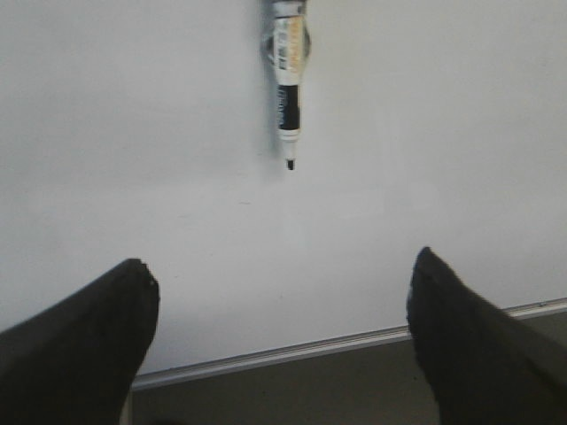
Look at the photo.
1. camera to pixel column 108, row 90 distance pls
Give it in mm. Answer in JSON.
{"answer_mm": 273}
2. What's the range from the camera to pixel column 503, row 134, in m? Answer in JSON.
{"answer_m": 0.327}
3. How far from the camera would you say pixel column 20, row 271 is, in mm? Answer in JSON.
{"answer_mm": 325}
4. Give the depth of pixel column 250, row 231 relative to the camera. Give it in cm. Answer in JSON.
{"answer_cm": 33.8}
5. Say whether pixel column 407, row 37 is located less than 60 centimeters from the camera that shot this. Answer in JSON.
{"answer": true}
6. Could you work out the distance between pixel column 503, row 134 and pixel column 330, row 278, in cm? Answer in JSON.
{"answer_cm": 17.6}
